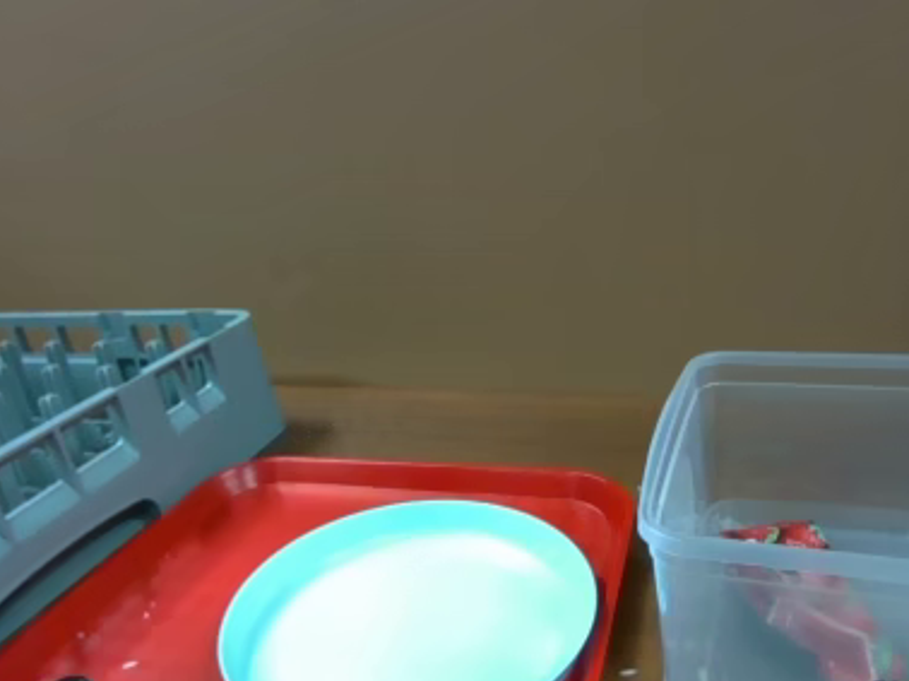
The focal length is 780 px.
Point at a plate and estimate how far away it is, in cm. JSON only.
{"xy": [405, 626], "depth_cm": 39.5}
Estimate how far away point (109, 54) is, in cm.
65.4
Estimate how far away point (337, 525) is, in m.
0.46
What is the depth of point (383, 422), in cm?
64.1
